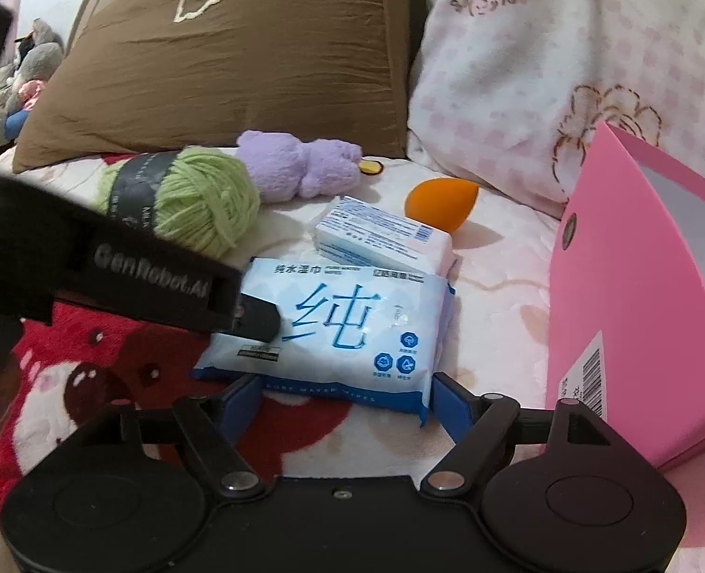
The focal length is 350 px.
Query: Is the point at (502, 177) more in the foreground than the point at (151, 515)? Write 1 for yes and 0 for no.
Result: 0
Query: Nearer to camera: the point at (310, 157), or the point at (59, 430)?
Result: the point at (59, 430)
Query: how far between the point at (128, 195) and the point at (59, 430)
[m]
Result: 0.139 meters
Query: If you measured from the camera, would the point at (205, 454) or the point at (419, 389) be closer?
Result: the point at (205, 454)
